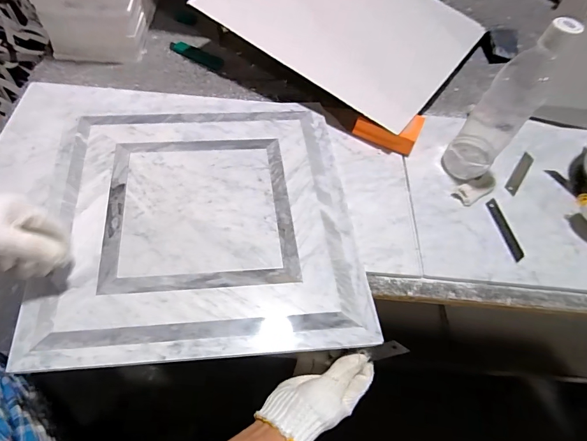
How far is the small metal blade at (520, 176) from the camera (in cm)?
56.0
